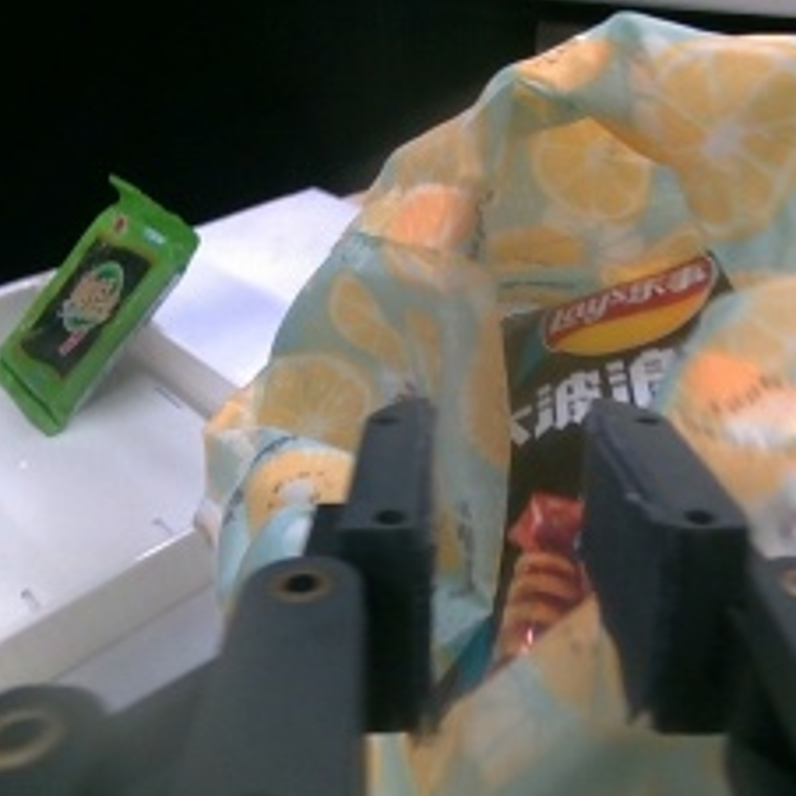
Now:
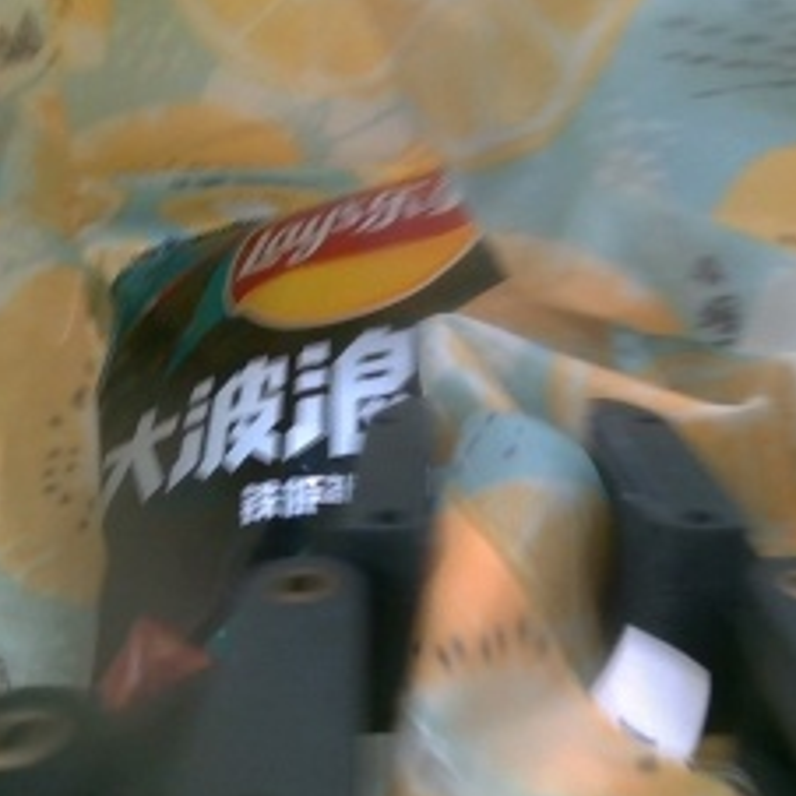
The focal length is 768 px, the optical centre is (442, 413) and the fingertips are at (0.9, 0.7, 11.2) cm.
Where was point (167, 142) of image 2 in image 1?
[518, 254]
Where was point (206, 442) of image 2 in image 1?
[555, 413]
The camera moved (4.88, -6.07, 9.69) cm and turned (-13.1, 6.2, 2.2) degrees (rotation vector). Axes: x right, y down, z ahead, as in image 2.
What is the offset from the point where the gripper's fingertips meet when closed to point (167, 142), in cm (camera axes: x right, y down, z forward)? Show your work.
Match in image 1: (518, 254)
Lens distortion: small
With the camera's turn undone = (518, 254) rotated by (13.1, -6.2, -2.2) degrees = (427, 58)
Parallax in x = 427 - 167 = 260 px
Pixels from centre = 427 - 442 = -15 px
Depth = (focal length * move right - pixels from centre * move ahead) / parallax = (768 * 4.88 - (-15) * 9.69) / 260 = (3747.84 - (-145.35)) / 260 = 3893.19 / 260 = 15.0 cm
Right of the camera = (x - centre x) * depth / focal length = (167 - 442) * 15.0 / 768 = -5.4 cm
Down from the camera = (y - centre y) * depth / focal length = (142 - 413) * 15.0 / 768 = -5.3 cm
Offset = (right, down, depth) - fingertips = (-5.4, -5.3, 15.0) - (0.9, 0.7, 11.2) = (-6.3, -6.0, 3.8) cm
Would closing now pinch that exact spot? no
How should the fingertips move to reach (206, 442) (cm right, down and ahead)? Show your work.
Match in image 1: (555, 413)
Lens distortion: small
With the camera's turn undone = (555, 413) rotated by (13.1, -6.2, -2.2) degrees = (469, 232)
Parallax in x = 469 - 206 = 263 px
Pixels from centre = 469 - 442 = 27 px
Depth = (focal length * move right - pixels from centre * move ahead) / parallax = (768 * 4.88 - 27 * 9.69) / 263 = (3747.84 - 261.63) / 263 = 3486.21 / 263 = 13.3 cm
Right of the camera = (x - centre x) * depth / focal length = (206 - 442) * 13.3 / 768 = -4.1 cm
Down from the camera = (y - centre y) * depth / focal length = (442 - 413) * 13.3 / 768 = 0.5 cm
Offset = (right, down, depth) - fingertips = (-4.1, 0.5, 13.3) - (0.9, 0.7, 11.2) = (-5.0, -0.2, 2.1) cm
Would closing now pinch that exact spot? no
